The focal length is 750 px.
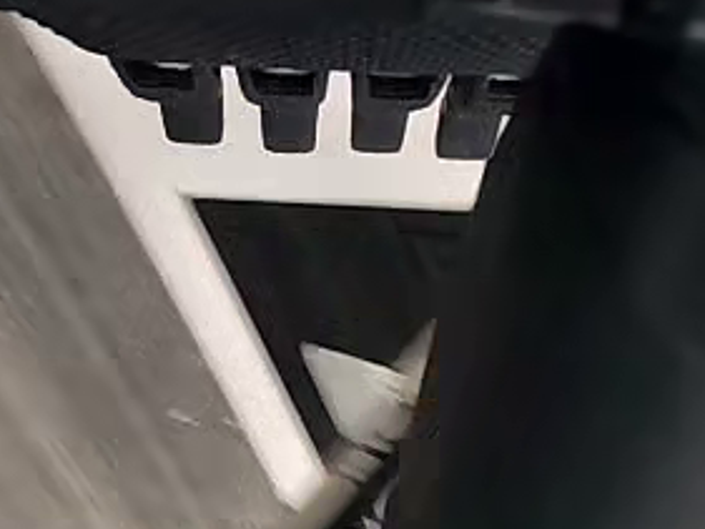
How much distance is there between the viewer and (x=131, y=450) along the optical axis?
0.841 m

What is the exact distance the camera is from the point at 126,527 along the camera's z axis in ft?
2.802

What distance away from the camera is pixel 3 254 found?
69.9 cm

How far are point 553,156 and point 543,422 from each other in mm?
20

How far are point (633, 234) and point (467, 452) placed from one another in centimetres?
2.3

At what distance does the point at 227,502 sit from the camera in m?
0.955

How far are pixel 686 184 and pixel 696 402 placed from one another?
15mm

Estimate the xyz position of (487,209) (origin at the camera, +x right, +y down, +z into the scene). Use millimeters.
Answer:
(11, -5, 64)

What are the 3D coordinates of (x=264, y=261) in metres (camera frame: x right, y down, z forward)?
(-0.077, -0.003, 0.647)

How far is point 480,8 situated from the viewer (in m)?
0.061

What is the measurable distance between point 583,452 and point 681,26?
31 millimetres

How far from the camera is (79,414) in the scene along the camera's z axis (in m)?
0.786

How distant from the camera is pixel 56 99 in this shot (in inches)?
27.96

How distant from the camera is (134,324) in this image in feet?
2.680

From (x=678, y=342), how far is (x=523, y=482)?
0.055 ft

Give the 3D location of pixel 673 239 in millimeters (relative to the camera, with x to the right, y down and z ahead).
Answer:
(21, -2, 51)

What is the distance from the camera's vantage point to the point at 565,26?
0.191ft
